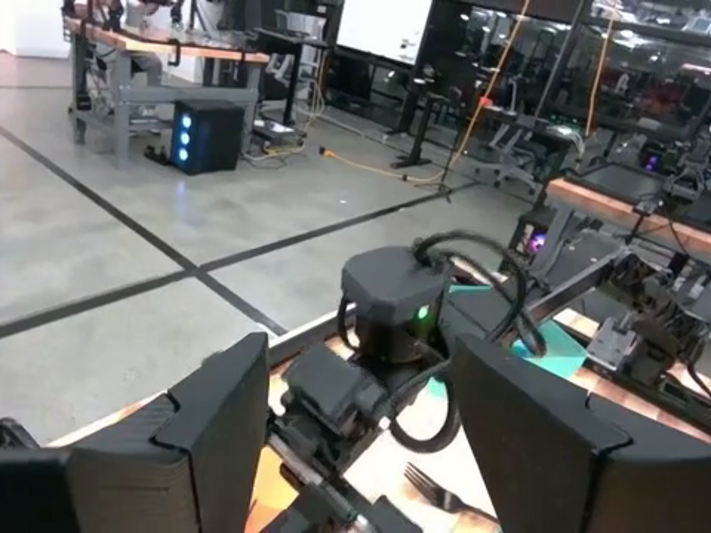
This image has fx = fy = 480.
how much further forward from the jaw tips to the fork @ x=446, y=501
10.8 in

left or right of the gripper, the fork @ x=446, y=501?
right

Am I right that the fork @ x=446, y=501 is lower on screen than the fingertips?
yes

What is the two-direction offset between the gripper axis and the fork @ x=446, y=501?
4.6 in to the right, 12.7 in down

